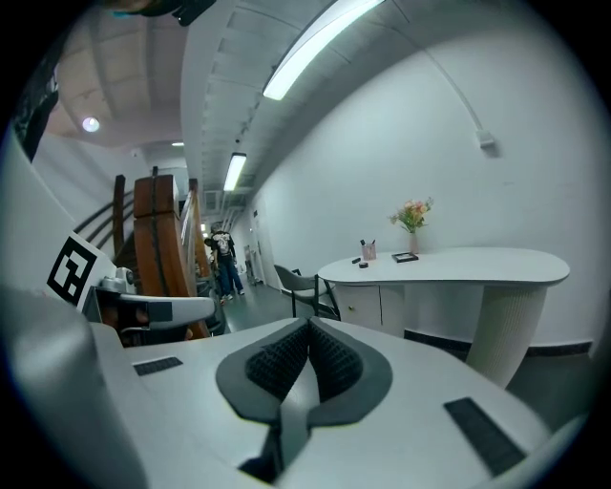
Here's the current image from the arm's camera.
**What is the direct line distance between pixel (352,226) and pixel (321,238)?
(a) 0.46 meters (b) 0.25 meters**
a

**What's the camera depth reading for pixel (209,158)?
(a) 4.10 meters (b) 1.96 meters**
b

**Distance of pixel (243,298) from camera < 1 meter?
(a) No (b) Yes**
a

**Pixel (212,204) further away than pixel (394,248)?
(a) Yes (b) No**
a

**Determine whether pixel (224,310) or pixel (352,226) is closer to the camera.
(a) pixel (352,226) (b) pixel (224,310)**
a

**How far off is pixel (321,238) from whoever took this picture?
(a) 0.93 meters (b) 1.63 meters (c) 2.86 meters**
b

